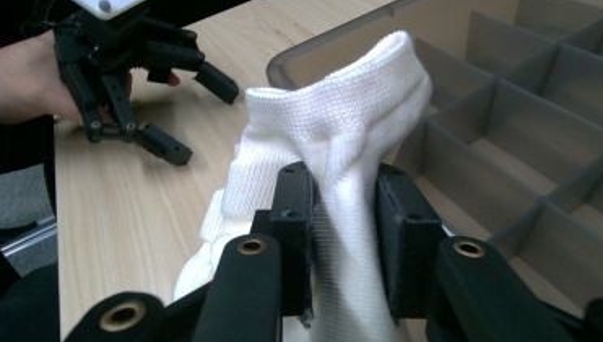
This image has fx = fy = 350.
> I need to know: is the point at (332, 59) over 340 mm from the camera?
no
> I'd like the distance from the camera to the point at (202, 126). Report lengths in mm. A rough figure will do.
321 mm
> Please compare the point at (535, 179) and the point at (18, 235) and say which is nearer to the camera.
the point at (535, 179)
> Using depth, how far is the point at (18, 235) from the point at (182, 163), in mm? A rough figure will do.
1195 mm
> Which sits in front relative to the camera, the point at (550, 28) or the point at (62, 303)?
the point at (62, 303)
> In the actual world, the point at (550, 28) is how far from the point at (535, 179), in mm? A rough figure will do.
151 mm
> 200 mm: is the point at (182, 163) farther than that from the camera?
yes
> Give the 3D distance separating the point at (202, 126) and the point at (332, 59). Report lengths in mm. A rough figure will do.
142 mm
